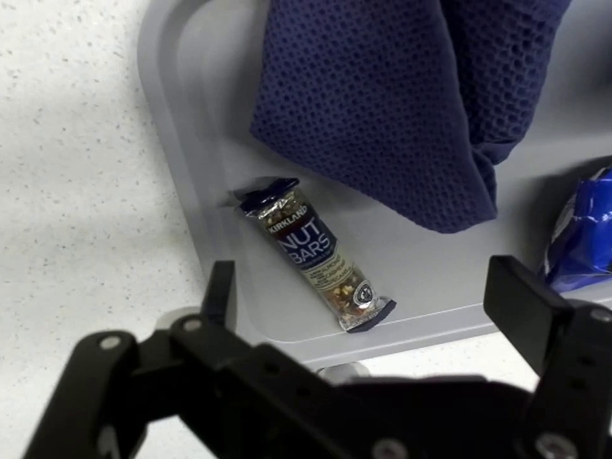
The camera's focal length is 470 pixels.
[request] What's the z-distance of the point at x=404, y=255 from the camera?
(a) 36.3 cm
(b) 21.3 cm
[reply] (a)
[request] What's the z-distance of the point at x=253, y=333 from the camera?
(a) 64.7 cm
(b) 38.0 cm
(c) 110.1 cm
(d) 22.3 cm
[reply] (b)
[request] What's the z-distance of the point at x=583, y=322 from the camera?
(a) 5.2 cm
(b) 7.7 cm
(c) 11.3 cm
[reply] (c)
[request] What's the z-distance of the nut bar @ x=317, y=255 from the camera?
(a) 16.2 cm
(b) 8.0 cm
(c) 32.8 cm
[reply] (c)
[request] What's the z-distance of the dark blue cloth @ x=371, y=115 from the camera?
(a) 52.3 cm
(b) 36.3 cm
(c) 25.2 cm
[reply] (c)
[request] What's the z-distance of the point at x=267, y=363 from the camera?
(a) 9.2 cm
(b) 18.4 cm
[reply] (a)
